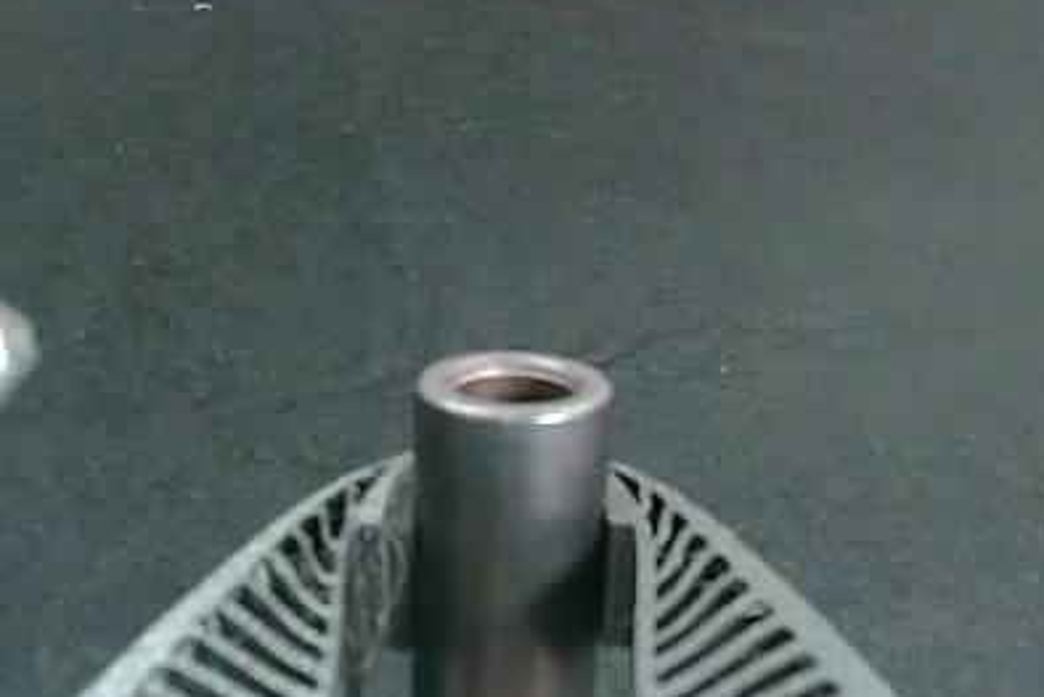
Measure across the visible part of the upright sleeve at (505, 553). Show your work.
True size ≈ 1.9 cm
Edges: (418, 549), (605, 558)
Size in the image = √((605 − 418)² + (558 − 549)²) = 187 px
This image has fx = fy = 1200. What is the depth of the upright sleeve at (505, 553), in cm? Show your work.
Distance from the camera = focal length × true size ÷ size in the image = 1200 × 1.9 ÷ 187 = 12.2 cm
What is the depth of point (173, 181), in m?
0.324
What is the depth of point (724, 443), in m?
0.318
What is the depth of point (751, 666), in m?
0.098
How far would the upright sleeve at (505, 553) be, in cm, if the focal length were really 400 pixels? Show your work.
Distance from the camera = focal length × true size ÷ size in the image = 400 × 1.9 ÷ 187 = 4.1 cm
